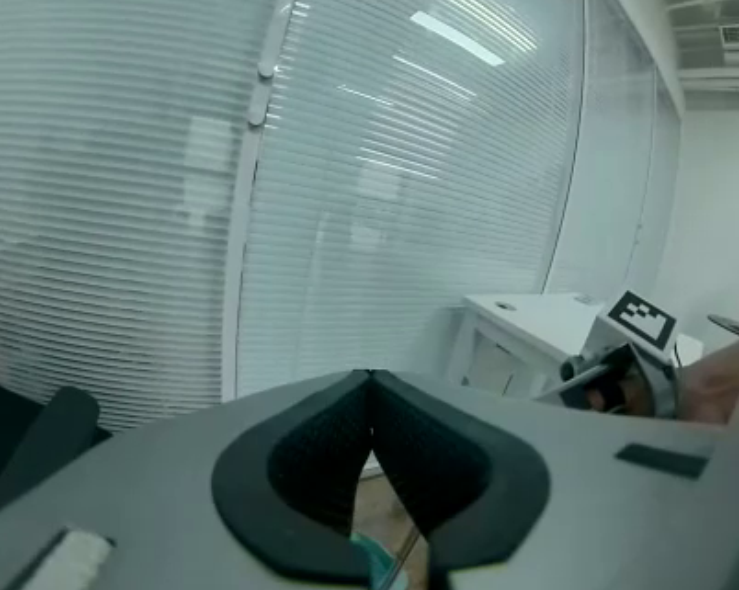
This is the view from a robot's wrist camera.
<question>Could you estimate how much farther the surface at [416, 214] is from the camera than the surface at [295, 89]? [centimetres]</question>
<answer>21.7</answer>
<question>Could you estimate how much farther the surface at [602, 210] is from the camera than the surface at [407, 164]? [centimetres]</question>
<answer>45.8</answer>
<question>Could you estimate how much farther the surface at [570, 238] is from the camera than the surface at [250, 133]? [centimetres]</question>
<answer>54.8</answer>
<question>What's the distance from my viewpoint to the surface at [454, 375]? [centimetres]</question>
<answer>85.0</answer>
